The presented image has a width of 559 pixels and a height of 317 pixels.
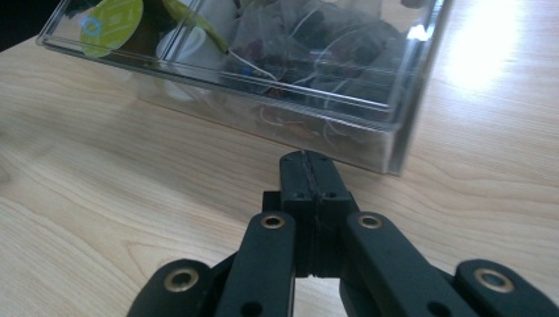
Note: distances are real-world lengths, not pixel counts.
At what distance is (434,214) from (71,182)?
10.25 inches

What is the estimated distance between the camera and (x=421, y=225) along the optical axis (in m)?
0.17

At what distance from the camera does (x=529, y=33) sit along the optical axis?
0.917 feet

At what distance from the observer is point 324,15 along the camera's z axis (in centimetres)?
18.0

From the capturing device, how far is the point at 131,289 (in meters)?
0.16

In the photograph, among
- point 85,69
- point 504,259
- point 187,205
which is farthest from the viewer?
point 85,69

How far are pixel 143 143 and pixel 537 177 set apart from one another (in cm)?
28.5

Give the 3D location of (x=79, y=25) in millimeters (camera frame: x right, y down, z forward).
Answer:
(-156, -103, 222)

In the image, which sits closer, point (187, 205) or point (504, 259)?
point (504, 259)

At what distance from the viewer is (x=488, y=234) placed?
15.6 centimetres

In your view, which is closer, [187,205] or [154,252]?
[154,252]

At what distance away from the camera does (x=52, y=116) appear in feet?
0.96

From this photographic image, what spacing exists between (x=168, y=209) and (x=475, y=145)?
0.22 meters

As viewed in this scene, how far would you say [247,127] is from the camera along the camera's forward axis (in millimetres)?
230

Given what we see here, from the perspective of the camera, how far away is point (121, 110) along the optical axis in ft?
0.93

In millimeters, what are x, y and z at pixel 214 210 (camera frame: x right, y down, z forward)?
(-43, 35, 189)

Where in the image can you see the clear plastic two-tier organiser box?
(396, 141)
